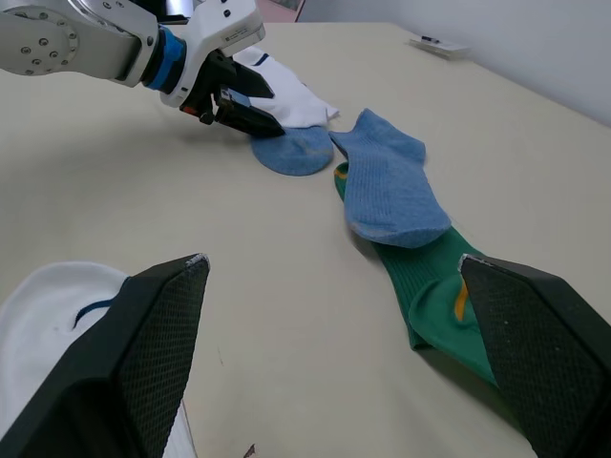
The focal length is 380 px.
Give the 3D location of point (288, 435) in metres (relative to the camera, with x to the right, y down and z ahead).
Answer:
(-0.008, 0.102, 0.182)

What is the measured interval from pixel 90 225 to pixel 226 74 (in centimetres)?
17.0

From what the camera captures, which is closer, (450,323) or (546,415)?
(546,415)

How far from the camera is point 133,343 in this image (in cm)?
6.0

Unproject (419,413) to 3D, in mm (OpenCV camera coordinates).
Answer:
(61, 99, 198)

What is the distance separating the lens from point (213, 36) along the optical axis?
11.62 inches

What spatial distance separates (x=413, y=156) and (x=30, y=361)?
335mm

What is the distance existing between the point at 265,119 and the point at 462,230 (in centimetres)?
20.1

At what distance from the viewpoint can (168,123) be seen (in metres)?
0.359

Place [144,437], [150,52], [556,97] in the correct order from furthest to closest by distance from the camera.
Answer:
[556,97] > [150,52] > [144,437]

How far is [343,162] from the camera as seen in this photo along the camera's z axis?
34.5cm

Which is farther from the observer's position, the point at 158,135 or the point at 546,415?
the point at 158,135

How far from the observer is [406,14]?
31.02 inches

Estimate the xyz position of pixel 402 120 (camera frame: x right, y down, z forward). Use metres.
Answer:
(0.116, -0.128, 0.447)

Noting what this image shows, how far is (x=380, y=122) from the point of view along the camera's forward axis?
1.296 ft

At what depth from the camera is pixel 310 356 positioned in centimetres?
21.5

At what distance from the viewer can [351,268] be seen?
10.35 inches

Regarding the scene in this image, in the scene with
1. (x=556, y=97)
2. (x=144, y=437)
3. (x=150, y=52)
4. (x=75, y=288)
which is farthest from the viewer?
(x=556, y=97)

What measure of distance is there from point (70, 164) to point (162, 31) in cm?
12.9

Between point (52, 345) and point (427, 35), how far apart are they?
0.827 m

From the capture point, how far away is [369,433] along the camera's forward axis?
7.37 inches

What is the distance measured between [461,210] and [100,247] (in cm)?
28.1

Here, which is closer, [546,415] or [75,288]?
[546,415]
